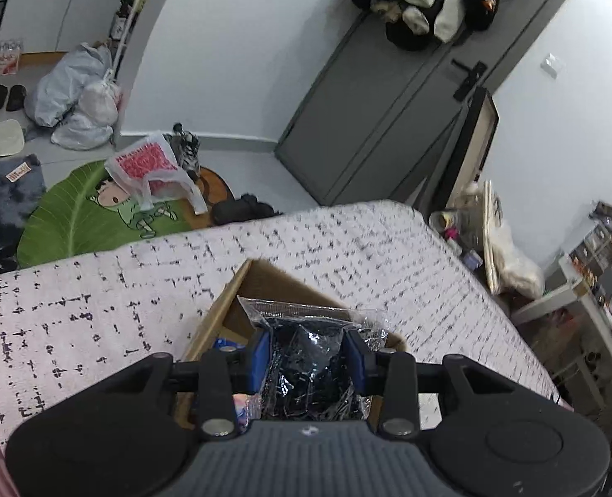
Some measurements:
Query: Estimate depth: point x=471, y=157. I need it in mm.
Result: 873 millimetres from the camera.
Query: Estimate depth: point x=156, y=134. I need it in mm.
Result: 993 millimetres from the camera.
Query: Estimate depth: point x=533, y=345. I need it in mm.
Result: 827 millimetres from the camera.
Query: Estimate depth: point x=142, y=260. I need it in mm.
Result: 272 millimetres from the camera.
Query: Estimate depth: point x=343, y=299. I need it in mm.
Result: 399 millimetres from the camera.
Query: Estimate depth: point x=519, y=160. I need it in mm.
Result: 930 millimetres from the camera.
